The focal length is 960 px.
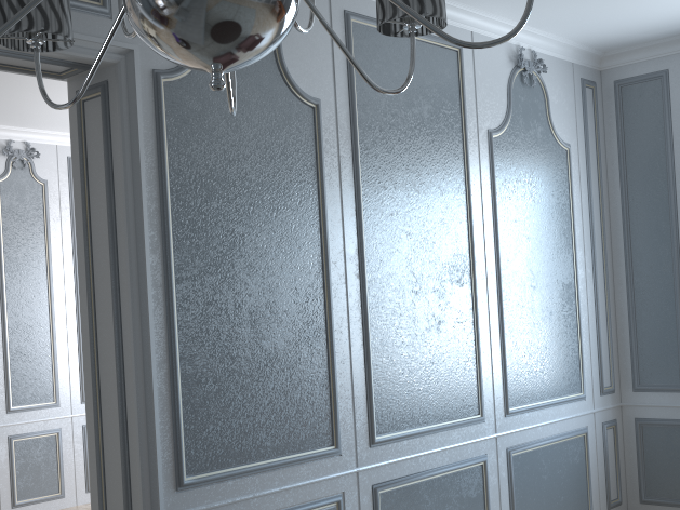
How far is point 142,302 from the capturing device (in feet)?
10.6

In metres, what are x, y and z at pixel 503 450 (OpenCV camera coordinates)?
(0.81, 0.97, 4.70)

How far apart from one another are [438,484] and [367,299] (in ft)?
3.14

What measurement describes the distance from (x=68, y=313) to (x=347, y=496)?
387 centimetres

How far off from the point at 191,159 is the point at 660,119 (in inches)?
125

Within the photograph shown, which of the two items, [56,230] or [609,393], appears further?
[56,230]

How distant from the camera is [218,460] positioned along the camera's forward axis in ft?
11.1

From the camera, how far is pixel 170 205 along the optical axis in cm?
332

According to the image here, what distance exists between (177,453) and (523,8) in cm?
279

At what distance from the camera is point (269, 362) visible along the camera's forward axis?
3.61 metres

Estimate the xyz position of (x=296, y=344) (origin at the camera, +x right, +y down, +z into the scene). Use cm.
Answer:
(-17, 35, 372)

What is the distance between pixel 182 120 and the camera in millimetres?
3402

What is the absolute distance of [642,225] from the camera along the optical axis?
5568mm

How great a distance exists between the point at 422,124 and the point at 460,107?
331 millimetres

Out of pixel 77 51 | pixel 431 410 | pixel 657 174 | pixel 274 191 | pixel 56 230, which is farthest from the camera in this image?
pixel 56 230

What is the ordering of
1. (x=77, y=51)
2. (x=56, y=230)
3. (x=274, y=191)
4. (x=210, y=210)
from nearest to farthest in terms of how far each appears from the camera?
(x=77, y=51) < (x=210, y=210) < (x=274, y=191) < (x=56, y=230)

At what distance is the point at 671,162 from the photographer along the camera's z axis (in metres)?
5.45

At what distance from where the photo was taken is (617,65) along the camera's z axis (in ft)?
18.6

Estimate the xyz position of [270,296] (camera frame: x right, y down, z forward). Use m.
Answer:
(-0.26, 0.16, 3.64)

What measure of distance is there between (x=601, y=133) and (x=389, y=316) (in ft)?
7.53

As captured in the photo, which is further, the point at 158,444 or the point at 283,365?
the point at 283,365

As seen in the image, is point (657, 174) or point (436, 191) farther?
point (657, 174)

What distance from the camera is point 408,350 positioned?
4.22 m
